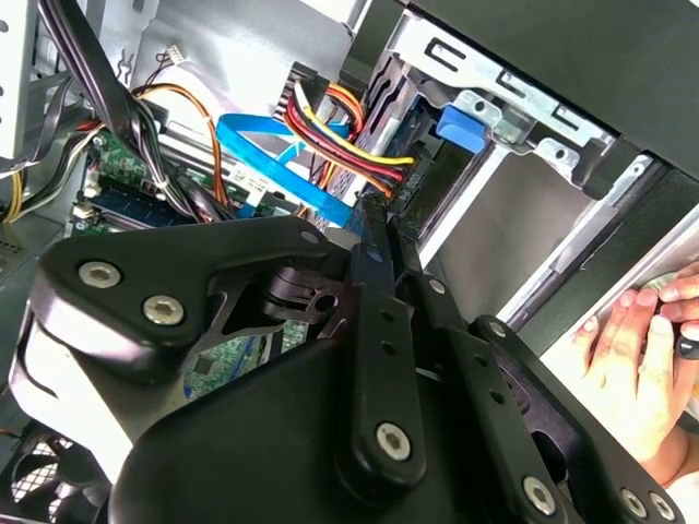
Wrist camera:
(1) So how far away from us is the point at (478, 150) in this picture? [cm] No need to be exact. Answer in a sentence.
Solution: The point at (478, 150) sits 15 cm from the camera.
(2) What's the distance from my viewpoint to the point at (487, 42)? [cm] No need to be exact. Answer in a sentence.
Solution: Looking through the camera, the point at (487, 42) is about 12 cm away.
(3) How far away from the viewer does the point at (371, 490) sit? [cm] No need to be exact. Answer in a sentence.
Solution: The camera sees the point at (371, 490) at a depth of 6 cm.
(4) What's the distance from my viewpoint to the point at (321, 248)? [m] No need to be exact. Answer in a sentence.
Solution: The distance between the lens and the point at (321, 248) is 0.11 m.
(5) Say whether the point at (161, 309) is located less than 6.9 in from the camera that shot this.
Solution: Yes
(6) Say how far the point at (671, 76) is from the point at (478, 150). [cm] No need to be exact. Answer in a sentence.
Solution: The point at (671, 76) and the point at (478, 150) are 6 cm apart.
